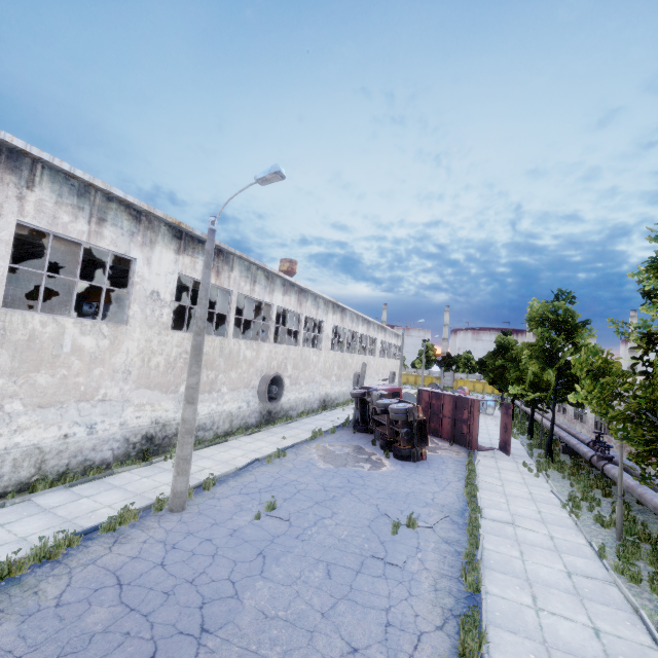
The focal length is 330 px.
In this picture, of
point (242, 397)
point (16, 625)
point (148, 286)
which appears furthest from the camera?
point (242, 397)

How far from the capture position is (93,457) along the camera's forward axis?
1175cm

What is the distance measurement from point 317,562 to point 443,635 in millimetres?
2994

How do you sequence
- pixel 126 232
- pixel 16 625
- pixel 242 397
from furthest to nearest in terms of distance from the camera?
pixel 242 397 > pixel 126 232 > pixel 16 625

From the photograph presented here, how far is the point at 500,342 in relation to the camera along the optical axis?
5447cm

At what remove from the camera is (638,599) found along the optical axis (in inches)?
299

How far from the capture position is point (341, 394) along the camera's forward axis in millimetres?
34219

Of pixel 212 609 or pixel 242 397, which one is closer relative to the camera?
pixel 212 609

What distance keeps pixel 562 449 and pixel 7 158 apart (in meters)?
30.0

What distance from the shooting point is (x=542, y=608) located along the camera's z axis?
7.00 m

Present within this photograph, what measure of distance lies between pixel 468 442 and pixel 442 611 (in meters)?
15.1

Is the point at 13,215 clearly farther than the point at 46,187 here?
No

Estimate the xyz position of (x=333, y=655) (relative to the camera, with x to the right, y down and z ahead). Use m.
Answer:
(0.08, 5.43, 5.47)

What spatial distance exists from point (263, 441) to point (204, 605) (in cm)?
1169

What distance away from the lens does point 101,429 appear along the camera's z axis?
471 inches

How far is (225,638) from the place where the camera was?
559 cm

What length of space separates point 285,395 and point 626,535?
18.4 meters

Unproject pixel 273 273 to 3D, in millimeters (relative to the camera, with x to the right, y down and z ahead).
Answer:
(-3574, -3574, 21375)

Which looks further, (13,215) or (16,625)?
(13,215)

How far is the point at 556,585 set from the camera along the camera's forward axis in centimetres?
785

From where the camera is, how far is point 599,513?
11625 millimetres

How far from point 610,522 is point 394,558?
8343 millimetres

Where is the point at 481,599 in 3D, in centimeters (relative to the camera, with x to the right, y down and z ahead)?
(325, 577, 701)
